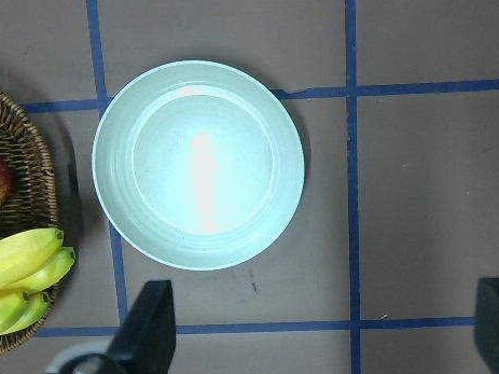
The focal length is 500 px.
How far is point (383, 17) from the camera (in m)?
0.464
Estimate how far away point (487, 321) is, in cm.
13.7
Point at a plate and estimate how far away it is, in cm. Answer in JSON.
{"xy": [198, 168], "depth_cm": 48.6}
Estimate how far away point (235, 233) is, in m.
0.493
